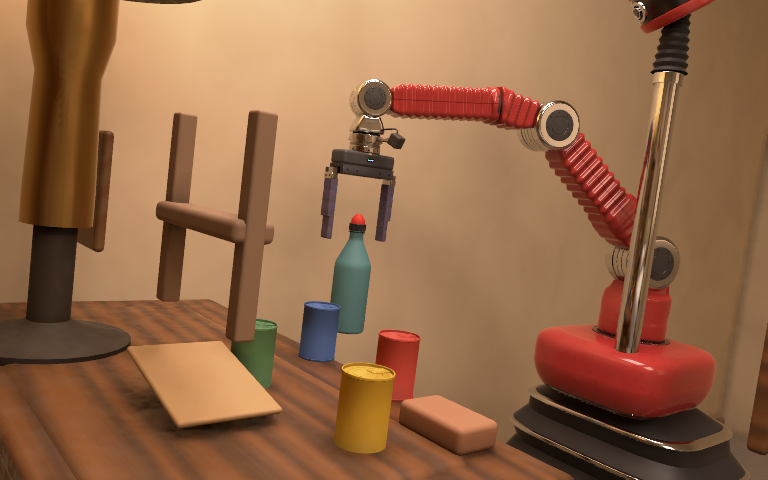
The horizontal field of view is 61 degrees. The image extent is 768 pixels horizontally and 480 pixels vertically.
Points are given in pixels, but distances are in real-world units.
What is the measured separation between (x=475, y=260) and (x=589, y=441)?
0.841 meters

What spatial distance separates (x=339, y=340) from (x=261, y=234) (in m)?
1.219

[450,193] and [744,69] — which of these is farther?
[744,69]

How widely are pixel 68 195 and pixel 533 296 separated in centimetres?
180.6

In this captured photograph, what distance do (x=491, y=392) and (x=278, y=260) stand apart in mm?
1042

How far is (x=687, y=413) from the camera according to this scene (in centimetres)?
145.9

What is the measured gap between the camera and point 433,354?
2.107m

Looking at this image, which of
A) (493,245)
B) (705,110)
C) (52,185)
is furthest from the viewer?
(705,110)

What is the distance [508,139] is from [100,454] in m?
1.793

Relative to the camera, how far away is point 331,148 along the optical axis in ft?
5.720

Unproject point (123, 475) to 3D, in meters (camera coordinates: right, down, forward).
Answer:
(-0.241, 0.218, 0.599)

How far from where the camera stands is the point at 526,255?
2.343m

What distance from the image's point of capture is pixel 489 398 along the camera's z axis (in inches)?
91.43

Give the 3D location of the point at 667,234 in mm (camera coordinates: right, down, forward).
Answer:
(1305, -25, 2982)

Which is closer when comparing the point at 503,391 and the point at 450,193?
the point at 450,193

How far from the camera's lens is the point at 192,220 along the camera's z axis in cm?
72.7

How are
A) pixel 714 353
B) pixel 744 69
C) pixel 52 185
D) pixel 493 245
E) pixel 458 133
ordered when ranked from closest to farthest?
1. pixel 52 185
2. pixel 458 133
3. pixel 493 245
4. pixel 744 69
5. pixel 714 353

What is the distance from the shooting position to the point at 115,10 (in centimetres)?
94.6

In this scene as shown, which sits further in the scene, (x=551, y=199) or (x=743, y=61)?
(x=743, y=61)

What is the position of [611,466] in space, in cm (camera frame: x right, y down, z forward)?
(48.3, 48.0, 137.5)

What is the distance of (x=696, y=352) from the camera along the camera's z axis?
144.9 cm

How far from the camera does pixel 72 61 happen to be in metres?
0.910

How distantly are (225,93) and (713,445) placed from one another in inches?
52.62
